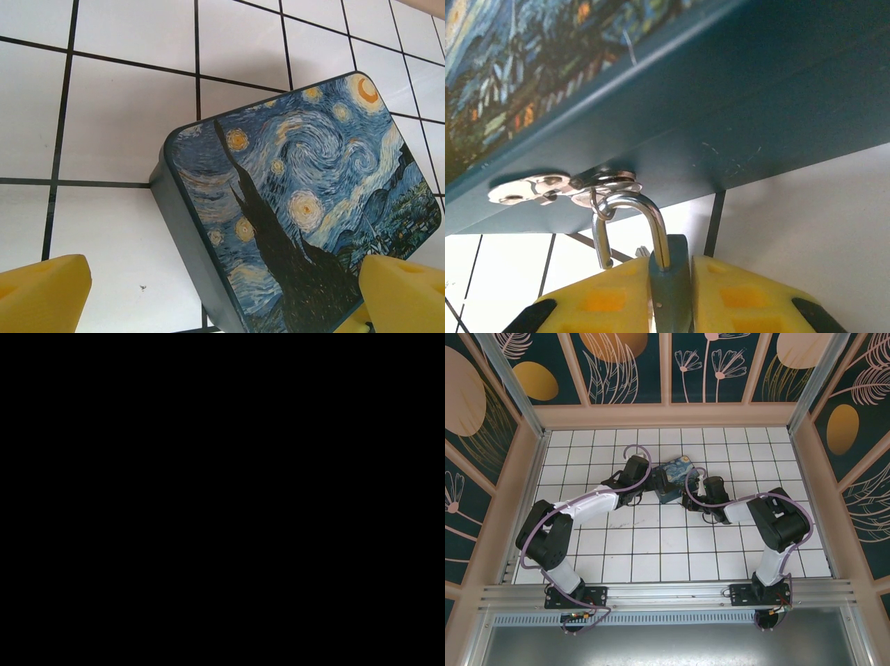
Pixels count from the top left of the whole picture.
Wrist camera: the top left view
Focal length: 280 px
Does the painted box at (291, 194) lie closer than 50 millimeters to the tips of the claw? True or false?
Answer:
False.
